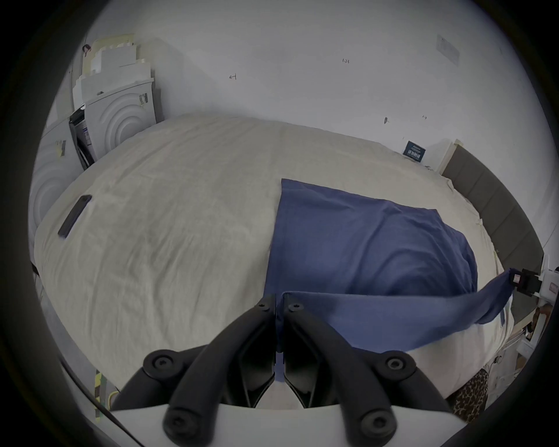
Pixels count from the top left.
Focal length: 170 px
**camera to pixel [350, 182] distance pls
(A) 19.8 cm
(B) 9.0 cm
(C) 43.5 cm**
(C) 43.5 cm

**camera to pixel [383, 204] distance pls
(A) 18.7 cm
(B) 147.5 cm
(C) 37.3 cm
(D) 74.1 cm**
(C) 37.3 cm

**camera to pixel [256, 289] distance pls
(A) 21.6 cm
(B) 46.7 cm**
(A) 21.6 cm

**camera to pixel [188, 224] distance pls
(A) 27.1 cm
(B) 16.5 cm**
(A) 27.1 cm

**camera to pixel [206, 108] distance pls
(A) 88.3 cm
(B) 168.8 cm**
(A) 88.3 cm

